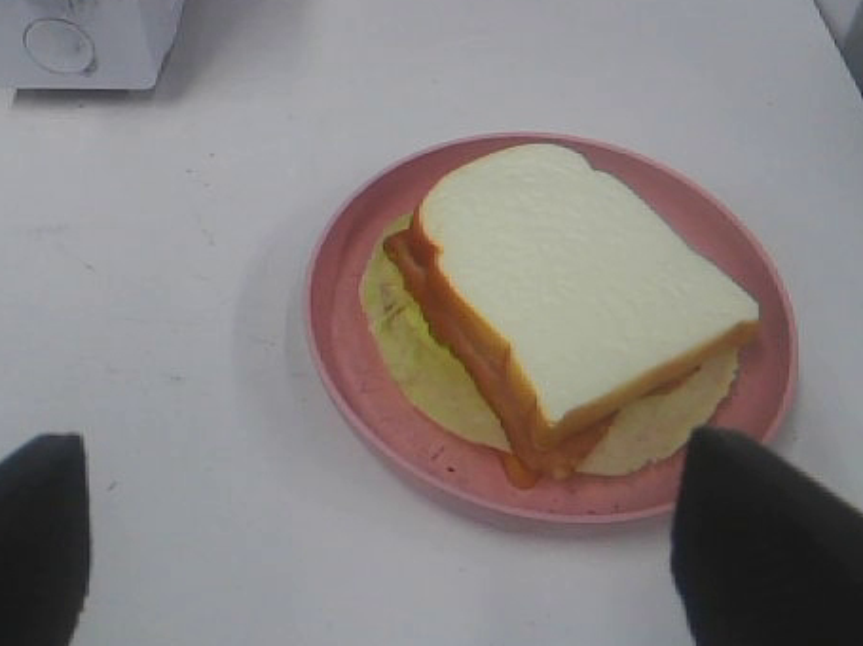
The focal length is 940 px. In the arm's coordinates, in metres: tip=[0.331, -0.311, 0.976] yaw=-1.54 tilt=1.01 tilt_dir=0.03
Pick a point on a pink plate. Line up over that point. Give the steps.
Pink plate: at (448, 465)
Going straight down, the gripper lands: below the picture
Gap right in the picture ≈ 0.032 m
Gap up in the picture ≈ 0.115 m
Picture right, in the arm's axes = (cos(yaw), sin(yaw)) = (cos(-1.54), sin(-1.54)) = (0.031, -1.000)
Picture up, in the arm's axes = (-sin(yaw), cos(yaw)) = (1.000, 0.031)
Move = gap right · picture right + gap up · picture up = 0.032 · (0.031, -1.000) + 0.115 · (1.000, 0.031) = (0.116, -0.028) m
Goal = tip + move = (0.331, -0.311) + (0.116, -0.028) = (0.447, -0.339) m
Distance to move = √(0.116² + (-0.028)²) = 0.119 m
Lined up before moving (within 0.02 m)? 0.119 ≥ 0.02, so no
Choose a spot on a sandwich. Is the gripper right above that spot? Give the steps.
Sandwich: at (587, 326)
Going straight down, the gripper lands: below the picture
Gap right in the picture ≈ 0.085 m
Gap up in the picture ≈ 0.152 m
Picture right, in the arm's axes = (cos(yaw), sin(yaw)) = (cos(-1.54), sin(-1.54)) = (0.031, -1.000)
Picture up, in the arm's axes = (-sin(yaw), cos(yaw)) = (1.000, 0.031)
Move = gap right · picture right + gap up · picture up = 0.085 · (0.031, -1.000) + 0.152 · (1.000, 0.031) = (0.155, -0.080) m
Goal = tip + move = (0.331, -0.311) + (0.155, -0.080) = (0.486, -0.391) m
Distance to move = √(0.155² + (-0.080)²) = 0.174 m
Lined up (within 0.02 m)? 0.174 ≥ 0.02, so no
